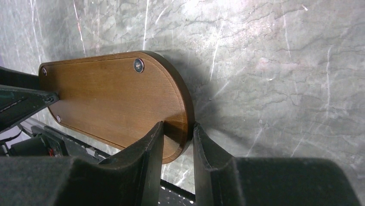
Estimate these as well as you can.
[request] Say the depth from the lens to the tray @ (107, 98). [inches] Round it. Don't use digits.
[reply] eight inches
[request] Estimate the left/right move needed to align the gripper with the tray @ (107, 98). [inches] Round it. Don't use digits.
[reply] left three inches
